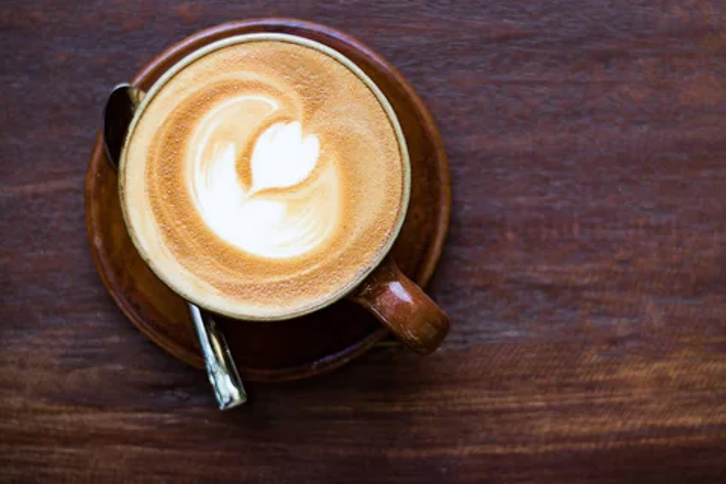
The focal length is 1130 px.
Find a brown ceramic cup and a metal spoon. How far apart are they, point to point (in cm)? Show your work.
Brown ceramic cup: at (376, 273), depth ≈ 41.1 cm
Metal spoon: at (200, 317), depth ≈ 44.1 cm
Offset in the image plane ≈ 7.3 cm
Depth offset = 44.1 - 41.1 = 3.0 cm
Total distance = √(offset in the image plane² + depth offset²) = √(7.3² + 3.0²) = 7.9 cm
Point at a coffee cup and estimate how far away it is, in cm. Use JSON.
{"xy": [273, 185], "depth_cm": 41.4}
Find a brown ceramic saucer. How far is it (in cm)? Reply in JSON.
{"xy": [306, 331], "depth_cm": 45.6}
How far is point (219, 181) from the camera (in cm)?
41.3
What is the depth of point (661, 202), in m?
0.484
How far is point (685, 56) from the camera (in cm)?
49.2
